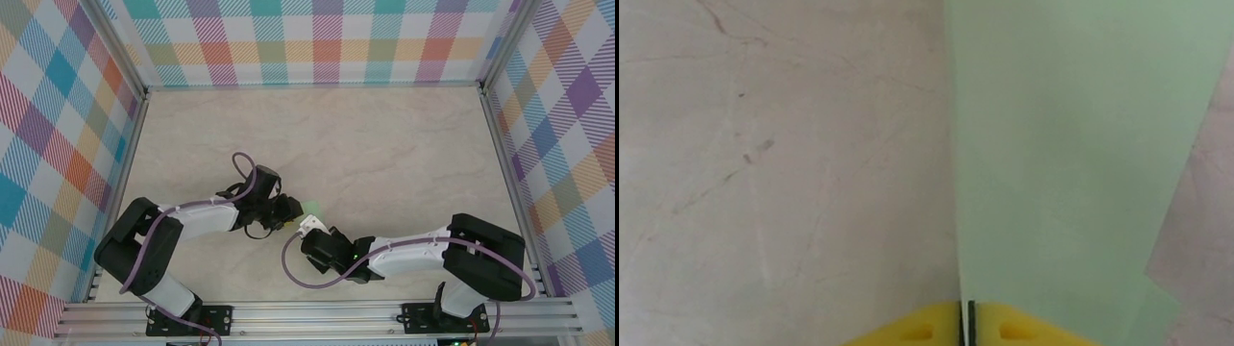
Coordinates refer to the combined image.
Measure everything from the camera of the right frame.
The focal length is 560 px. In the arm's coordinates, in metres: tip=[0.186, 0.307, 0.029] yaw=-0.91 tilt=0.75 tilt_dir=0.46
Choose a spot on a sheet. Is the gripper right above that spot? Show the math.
Sheet: pixel (1080, 64)
Going straight down, the gripper lands at: (950, 326)
Offset right in the image ≈ 0.030 m
Offset up in the image ≈ 0.056 m
Image right, in the arm's axes = (cos(yaw), sin(yaw)) = (cos(-0.91), sin(-0.91)) = (0.614, -0.790)
Image up, in the arm's axes = (-sin(yaw), cos(yaw)) = (0.790, 0.614)
Move = offset right × image right + offset up × image up = 0.030 × (0.614, -0.790) + 0.056 × (0.790, 0.614) = (0.063, 0.011) m
Target = tip + move = (0.186, 0.307) + (0.063, 0.011) = (0.249, 0.318) m
Distance to move = √(0.063² + 0.011²) = 0.064 m
Lined up (within 0.02 m)? 0.064 ≥ 0.02, so no
